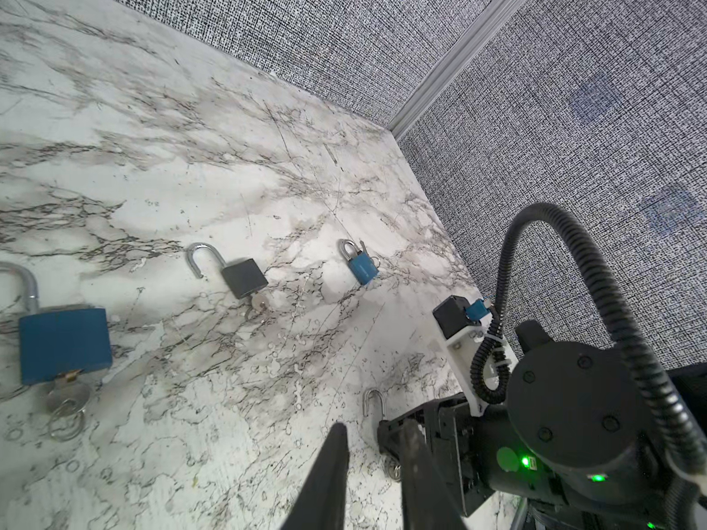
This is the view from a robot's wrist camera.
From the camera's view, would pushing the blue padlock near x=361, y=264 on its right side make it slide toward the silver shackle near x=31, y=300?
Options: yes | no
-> yes
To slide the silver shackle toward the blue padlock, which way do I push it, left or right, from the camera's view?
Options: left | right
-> right
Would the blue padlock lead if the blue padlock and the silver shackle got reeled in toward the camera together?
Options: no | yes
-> no
